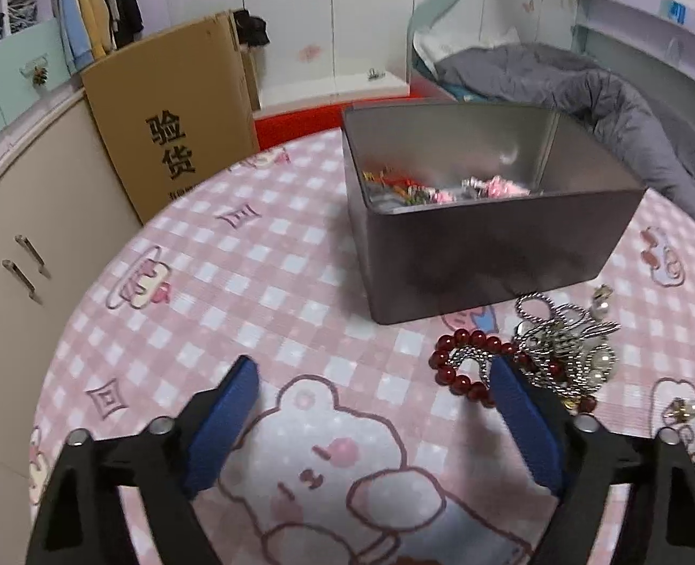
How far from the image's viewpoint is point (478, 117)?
167 millimetres

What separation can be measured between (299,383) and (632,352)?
169mm

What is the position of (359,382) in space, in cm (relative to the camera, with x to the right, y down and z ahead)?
(0.5, 4.2, 13.6)

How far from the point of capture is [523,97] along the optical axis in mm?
916

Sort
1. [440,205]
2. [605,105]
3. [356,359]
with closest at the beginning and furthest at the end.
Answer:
[440,205], [356,359], [605,105]

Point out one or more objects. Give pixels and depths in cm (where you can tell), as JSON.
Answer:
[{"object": "cardboard box", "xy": [174, 119], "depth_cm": 74.3}, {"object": "round pink checked table", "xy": [286, 291], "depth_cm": 16.9}, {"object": "grey metal box", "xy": [489, 248], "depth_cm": 12.0}, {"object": "red bead bracelet", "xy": [460, 366]}]

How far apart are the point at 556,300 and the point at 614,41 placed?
7.021ft

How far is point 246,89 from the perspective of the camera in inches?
36.61

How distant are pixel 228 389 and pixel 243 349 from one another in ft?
0.191

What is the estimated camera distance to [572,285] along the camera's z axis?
15.4cm

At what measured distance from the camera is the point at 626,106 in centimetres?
59.0

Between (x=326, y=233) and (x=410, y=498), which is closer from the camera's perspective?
(x=410, y=498)

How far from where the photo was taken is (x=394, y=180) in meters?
0.197

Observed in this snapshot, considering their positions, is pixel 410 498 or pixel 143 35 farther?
pixel 143 35

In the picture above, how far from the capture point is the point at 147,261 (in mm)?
192

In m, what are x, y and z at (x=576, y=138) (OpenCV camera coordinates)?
(0.137, -0.086, 0.150)

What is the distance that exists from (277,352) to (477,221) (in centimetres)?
10.2

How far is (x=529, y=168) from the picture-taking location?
0.197 m
